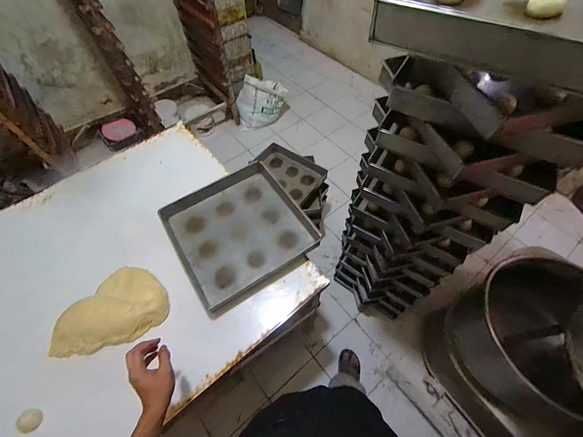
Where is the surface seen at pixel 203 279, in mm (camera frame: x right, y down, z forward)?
(-278, 194, 867)

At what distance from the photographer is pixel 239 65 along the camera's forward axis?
7.011ft

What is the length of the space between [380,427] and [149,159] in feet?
3.734

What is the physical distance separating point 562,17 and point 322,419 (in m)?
0.815

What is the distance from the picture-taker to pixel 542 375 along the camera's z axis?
3.342 feet

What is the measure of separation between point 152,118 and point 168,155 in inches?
39.67

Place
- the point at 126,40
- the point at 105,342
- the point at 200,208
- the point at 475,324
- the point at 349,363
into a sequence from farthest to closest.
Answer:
1. the point at 126,40
2. the point at 349,363
3. the point at 475,324
4. the point at 200,208
5. the point at 105,342

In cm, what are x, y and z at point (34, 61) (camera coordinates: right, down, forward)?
(-164.6, -100.5, 175.1)

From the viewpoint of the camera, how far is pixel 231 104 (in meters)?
2.270

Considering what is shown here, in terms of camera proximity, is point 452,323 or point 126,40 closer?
point 452,323

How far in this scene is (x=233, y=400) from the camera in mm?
1209

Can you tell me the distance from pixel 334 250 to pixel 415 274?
675 mm

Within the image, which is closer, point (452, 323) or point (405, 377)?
point (452, 323)

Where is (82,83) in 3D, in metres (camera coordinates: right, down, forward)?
(-1.531, -0.992, 2.004)

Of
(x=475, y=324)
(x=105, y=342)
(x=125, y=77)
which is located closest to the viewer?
(x=105, y=342)

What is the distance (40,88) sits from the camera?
1.844m

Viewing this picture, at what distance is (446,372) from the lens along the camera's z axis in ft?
4.388

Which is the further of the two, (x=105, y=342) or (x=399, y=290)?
(x=399, y=290)

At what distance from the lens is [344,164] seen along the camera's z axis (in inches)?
78.23

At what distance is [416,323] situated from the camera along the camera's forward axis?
4.725 ft

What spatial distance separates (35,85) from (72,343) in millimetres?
1958

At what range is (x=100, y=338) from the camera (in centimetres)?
74.5

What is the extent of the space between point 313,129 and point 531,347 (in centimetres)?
195.1
